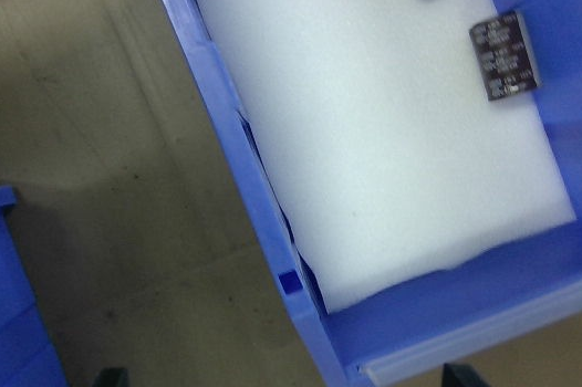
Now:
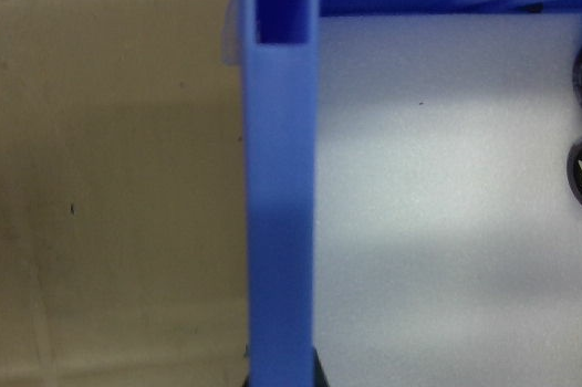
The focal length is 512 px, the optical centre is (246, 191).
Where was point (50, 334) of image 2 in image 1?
out of view
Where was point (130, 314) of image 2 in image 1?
out of view
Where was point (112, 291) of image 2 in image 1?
out of view
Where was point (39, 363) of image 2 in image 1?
out of view
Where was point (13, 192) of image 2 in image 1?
out of view
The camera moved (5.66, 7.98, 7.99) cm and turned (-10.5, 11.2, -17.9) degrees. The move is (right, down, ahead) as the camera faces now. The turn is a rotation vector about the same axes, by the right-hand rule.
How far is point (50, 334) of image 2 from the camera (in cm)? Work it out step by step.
Match in image 1: out of view, so can't triangulate
Estimated depth ≈ 34.0 cm
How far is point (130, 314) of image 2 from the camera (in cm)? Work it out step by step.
Match in image 1: out of view, so can't triangulate
Estimated depth ≈ 34.2 cm
